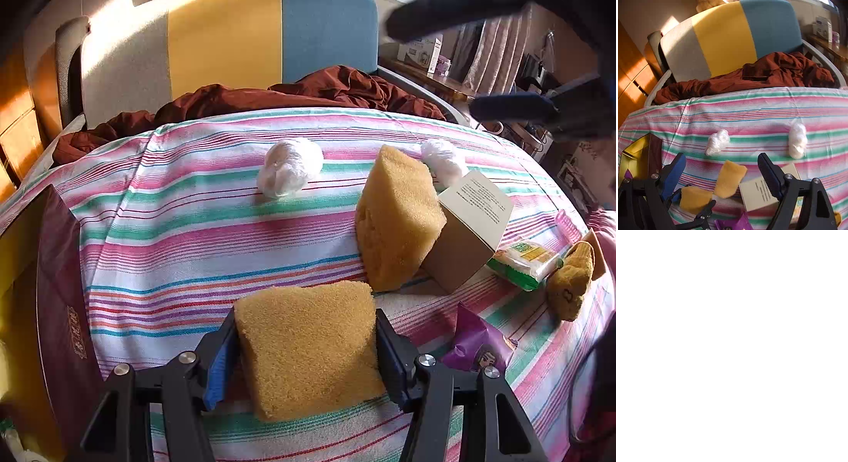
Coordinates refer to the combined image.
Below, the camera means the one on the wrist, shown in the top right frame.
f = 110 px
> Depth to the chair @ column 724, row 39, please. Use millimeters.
633 millimeters
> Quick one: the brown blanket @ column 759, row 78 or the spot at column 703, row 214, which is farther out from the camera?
the brown blanket @ column 759, row 78
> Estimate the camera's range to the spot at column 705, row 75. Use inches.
33.8 inches
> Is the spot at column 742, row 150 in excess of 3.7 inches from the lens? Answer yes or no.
yes
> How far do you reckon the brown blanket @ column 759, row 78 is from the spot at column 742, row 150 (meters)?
0.292 meters
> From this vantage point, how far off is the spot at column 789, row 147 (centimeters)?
19.1 centimeters
